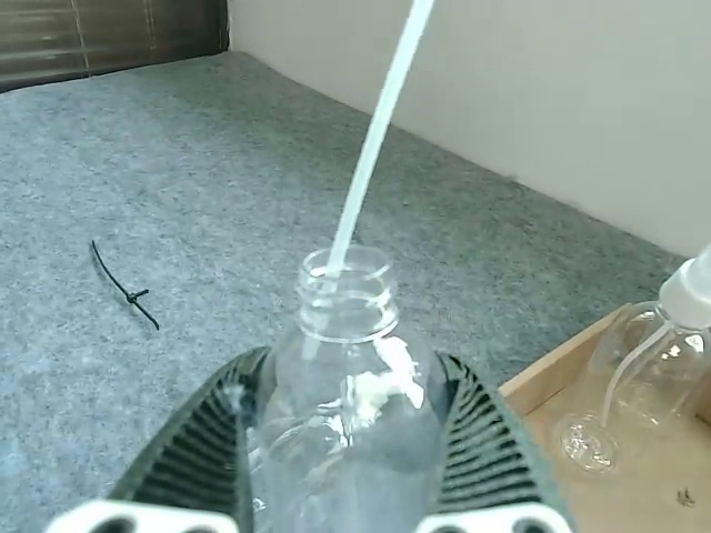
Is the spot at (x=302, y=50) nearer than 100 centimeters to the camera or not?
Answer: Yes.
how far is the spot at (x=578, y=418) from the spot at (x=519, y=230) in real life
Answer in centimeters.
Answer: 18.6 centimeters.
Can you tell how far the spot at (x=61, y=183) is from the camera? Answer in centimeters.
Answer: 41.1 centimeters.
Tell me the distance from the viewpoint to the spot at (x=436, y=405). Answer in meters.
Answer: 0.110 meters.
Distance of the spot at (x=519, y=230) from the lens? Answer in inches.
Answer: 16.7 inches.
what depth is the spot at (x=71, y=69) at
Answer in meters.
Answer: 0.611 meters.
